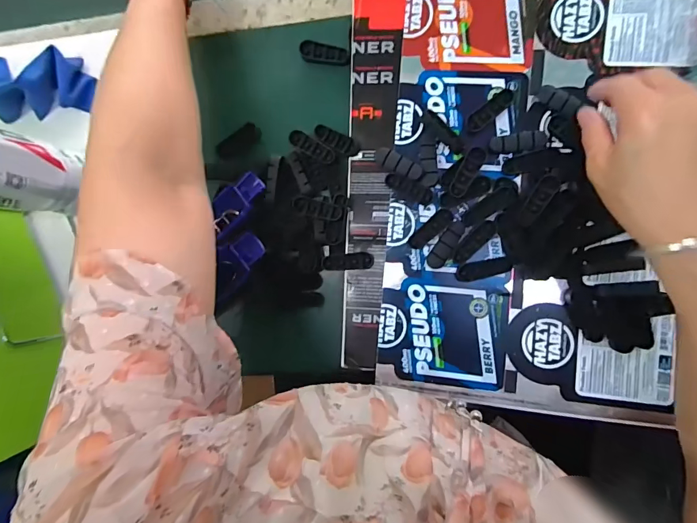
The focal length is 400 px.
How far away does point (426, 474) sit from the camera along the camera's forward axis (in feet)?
0.84

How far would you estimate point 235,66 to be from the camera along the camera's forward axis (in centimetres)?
42.6

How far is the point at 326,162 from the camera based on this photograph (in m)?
0.38

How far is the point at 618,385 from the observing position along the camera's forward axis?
0.34m

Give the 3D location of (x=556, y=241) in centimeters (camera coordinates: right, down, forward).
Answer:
(18.1, -1.7, 34.7)

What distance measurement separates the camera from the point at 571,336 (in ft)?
1.16

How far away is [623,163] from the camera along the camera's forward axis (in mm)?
261

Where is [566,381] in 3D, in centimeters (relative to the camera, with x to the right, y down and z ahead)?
(19.1, 10.5, 34.9)

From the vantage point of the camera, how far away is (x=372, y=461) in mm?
262

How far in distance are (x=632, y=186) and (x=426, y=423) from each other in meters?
0.21

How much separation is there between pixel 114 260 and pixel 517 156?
329 mm

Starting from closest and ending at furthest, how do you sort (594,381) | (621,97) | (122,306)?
(122,306)
(621,97)
(594,381)

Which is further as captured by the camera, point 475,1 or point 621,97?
point 475,1

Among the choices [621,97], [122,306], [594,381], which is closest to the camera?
[122,306]

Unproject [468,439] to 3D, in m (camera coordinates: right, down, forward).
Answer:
(0.087, 0.130, 0.290)

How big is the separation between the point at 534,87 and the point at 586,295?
19.1 centimetres

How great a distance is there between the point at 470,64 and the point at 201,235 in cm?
28.1

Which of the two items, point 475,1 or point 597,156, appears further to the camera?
point 475,1

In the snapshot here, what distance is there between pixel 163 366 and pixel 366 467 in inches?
5.55

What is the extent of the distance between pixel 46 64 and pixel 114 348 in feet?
1.15

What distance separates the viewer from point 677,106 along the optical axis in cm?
24.8

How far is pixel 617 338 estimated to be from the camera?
1.105ft

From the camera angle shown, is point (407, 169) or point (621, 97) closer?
point (621, 97)
